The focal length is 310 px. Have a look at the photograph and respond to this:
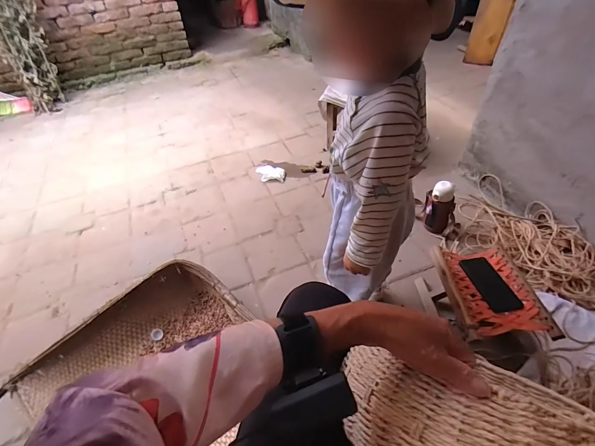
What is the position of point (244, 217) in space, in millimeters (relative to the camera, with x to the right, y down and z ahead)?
(-228, -26, 1340)

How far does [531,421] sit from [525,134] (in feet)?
3.884

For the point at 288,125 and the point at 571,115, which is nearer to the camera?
the point at 571,115

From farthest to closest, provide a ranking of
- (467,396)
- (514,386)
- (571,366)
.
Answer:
(571,366)
(514,386)
(467,396)

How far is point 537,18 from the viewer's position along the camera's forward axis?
98.7 cm

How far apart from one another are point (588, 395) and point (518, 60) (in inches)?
40.33

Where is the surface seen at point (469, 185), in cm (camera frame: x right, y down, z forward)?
(79.8, -17.5, 145.7)

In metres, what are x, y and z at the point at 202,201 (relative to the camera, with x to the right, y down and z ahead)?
(-0.436, -0.097, 1.433)

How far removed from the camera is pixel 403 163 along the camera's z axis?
47.8 cm

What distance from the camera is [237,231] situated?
128.6 cm

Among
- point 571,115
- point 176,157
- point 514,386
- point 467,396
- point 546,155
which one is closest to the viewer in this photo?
point 467,396

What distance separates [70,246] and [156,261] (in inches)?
16.54

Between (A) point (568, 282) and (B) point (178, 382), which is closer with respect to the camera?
(B) point (178, 382)

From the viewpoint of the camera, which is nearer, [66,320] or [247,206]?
[66,320]

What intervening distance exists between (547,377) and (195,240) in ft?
4.004

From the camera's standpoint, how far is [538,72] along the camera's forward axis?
40.94 inches

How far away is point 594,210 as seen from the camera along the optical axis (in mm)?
1022

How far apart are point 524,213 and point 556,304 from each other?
412 millimetres

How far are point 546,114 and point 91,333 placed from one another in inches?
62.71

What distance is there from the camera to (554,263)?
1.064m

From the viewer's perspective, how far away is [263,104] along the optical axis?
6.863 ft

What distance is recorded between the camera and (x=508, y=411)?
28.4 cm

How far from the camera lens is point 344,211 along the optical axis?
2.024 ft
